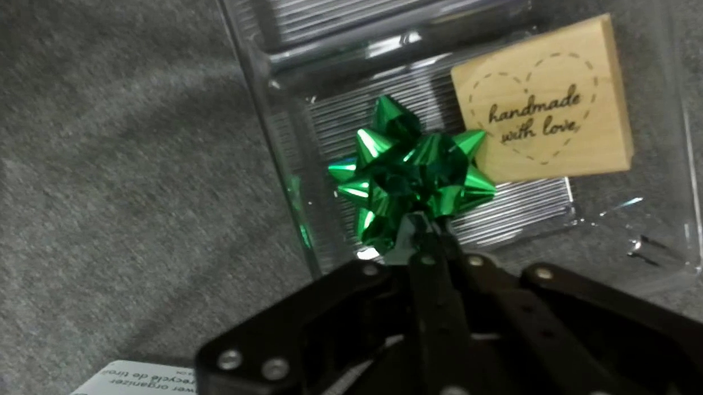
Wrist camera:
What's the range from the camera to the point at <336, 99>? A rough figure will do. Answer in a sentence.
The point at <336, 99> sits 18 centimetres from the camera.
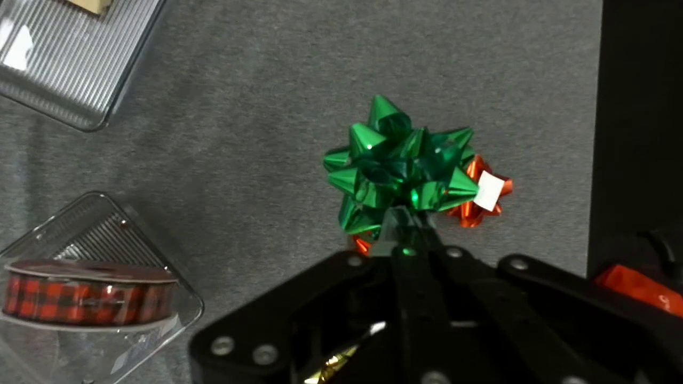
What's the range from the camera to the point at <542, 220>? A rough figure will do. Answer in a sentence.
The point at <542, 220> sits 41 centimetres from the camera.
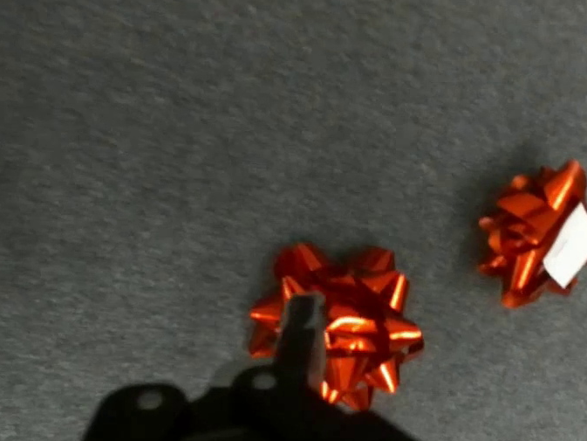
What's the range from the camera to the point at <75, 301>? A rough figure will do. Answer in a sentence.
The point at <75, 301> sits 23 centimetres from the camera.
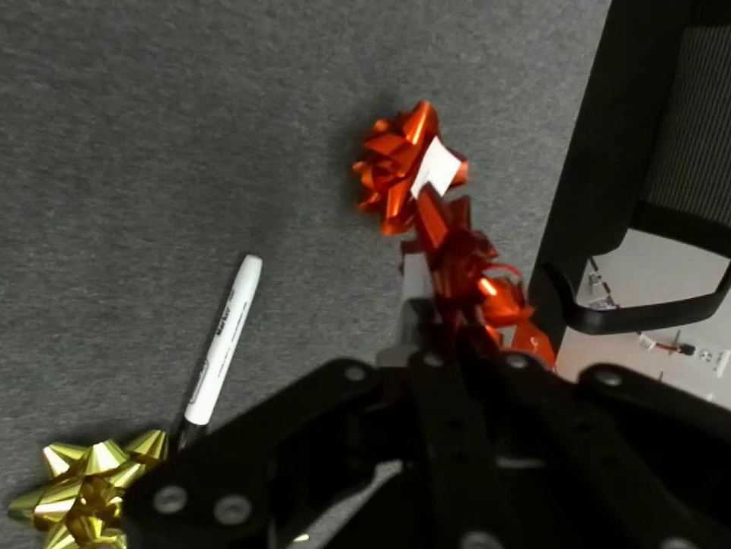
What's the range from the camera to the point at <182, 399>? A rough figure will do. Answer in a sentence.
The point at <182, 399> sits 27 centimetres from the camera.
